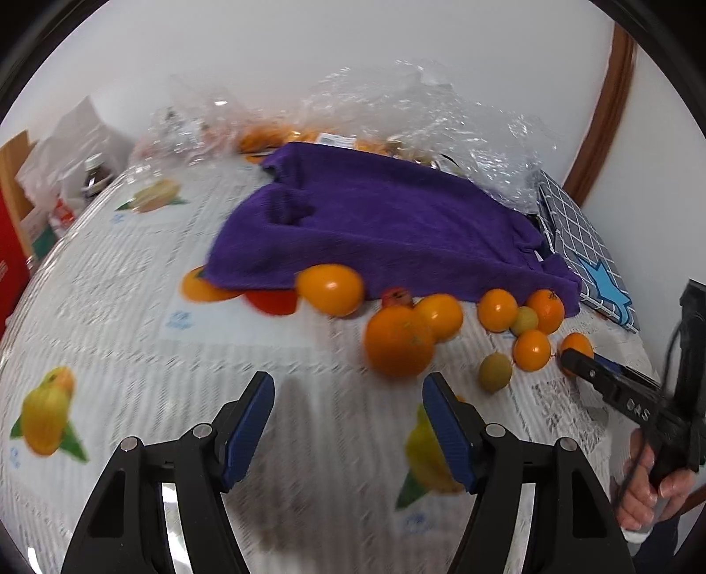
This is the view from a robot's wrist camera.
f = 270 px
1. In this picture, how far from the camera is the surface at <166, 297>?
0.152 m
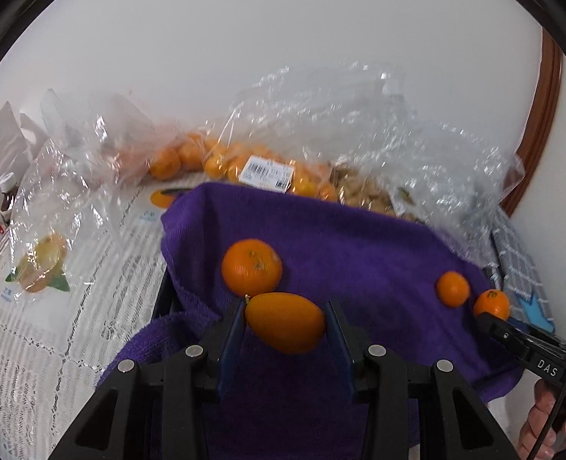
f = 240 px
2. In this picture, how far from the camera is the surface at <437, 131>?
0.245 m
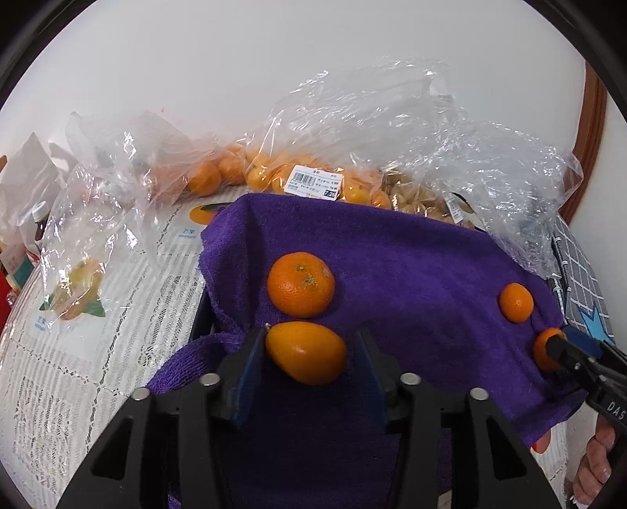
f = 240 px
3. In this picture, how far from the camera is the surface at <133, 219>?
0.170 m
